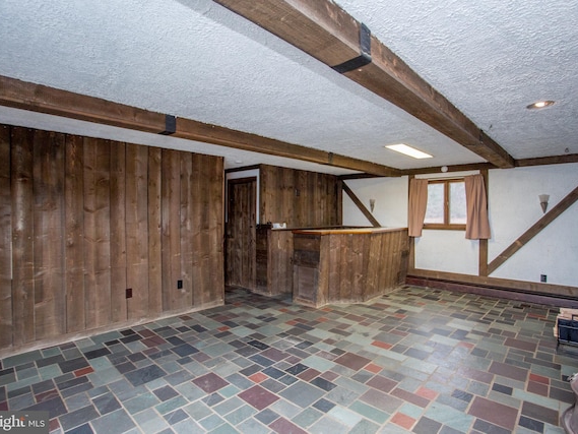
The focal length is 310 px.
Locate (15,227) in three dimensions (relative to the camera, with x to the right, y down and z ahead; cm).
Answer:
(-283, 11, 337)

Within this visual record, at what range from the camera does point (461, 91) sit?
7.46 ft

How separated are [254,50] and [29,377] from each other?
334 cm

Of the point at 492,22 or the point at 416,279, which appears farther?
the point at 416,279

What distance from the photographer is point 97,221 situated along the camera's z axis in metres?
3.87

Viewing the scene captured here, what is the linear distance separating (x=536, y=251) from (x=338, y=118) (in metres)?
4.47

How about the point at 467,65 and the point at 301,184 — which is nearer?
the point at 467,65

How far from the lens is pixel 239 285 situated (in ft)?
20.9

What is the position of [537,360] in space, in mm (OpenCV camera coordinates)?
(2518, 1447, 3006)

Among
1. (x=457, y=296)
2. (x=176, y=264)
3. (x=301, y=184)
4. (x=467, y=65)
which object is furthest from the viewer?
(x=301, y=184)

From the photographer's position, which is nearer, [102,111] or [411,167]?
[102,111]

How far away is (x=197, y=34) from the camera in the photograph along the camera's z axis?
160cm

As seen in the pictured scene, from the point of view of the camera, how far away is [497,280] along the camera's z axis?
5390 millimetres

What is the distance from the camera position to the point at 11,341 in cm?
333

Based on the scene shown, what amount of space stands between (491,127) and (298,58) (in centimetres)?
250

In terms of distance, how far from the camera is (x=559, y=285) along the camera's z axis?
4.80 meters

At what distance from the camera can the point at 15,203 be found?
3.37 metres

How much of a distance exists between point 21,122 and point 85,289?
1907mm

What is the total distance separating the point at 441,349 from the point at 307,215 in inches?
159

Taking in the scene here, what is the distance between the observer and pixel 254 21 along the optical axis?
4.05 ft

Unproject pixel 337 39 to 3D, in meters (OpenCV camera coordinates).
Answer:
(0.22, -0.78, 1.35)

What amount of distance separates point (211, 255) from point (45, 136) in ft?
8.32

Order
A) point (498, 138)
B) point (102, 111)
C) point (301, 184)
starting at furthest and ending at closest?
1. point (301, 184)
2. point (498, 138)
3. point (102, 111)
